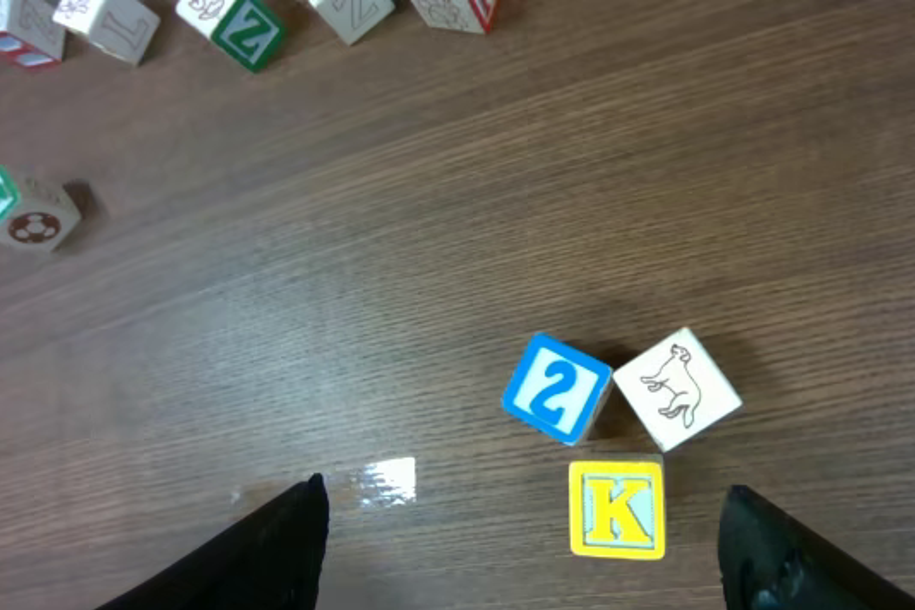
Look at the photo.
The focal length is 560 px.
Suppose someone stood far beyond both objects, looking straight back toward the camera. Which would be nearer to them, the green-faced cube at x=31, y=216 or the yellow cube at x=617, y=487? the green-faced cube
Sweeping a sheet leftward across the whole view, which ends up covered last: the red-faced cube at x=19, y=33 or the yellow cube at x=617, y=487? the red-faced cube
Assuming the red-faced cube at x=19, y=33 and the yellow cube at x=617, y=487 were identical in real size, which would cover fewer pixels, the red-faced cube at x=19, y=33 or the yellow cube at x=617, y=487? the red-faced cube
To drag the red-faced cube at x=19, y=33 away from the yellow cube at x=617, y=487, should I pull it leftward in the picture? yes
